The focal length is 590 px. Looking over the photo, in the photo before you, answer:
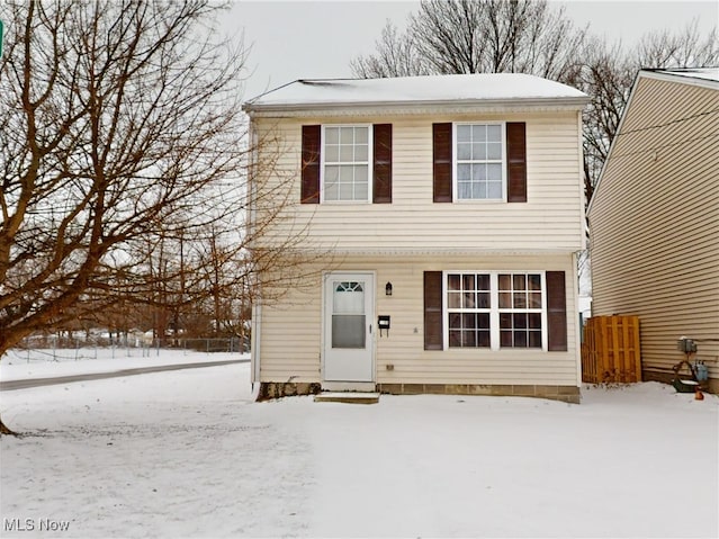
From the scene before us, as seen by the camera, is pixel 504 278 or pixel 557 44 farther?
pixel 557 44

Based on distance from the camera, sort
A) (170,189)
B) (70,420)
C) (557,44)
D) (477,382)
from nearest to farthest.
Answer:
(170,189) < (70,420) < (477,382) < (557,44)

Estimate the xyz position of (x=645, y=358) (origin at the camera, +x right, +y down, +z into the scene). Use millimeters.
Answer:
(6616, 2059, 13756)

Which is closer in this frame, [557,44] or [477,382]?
[477,382]

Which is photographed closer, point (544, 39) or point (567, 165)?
point (567, 165)

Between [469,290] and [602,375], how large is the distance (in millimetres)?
5048

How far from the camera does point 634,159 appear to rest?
47.8 feet

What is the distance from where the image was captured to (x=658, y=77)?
1288cm

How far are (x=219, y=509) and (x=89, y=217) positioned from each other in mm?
3848

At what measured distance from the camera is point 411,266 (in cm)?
1078

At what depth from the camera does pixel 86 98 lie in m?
6.81

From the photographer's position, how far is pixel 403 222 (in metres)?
10.4

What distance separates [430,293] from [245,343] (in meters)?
27.3

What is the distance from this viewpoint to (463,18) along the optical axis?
2316 centimetres

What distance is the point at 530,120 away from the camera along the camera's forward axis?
10394mm

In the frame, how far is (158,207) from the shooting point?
21.4ft

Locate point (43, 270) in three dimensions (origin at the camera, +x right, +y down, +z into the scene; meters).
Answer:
(-3.60, 0.01, 6.75)

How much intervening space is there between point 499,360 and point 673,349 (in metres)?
4.48

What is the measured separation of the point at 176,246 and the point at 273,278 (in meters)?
3.42

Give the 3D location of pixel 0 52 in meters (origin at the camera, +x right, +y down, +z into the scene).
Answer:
(-1.89, -1.14, 3.13)

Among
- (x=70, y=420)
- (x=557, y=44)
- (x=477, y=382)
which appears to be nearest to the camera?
(x=70, y=420)

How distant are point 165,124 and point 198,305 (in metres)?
2.25

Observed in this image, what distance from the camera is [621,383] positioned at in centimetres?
1340
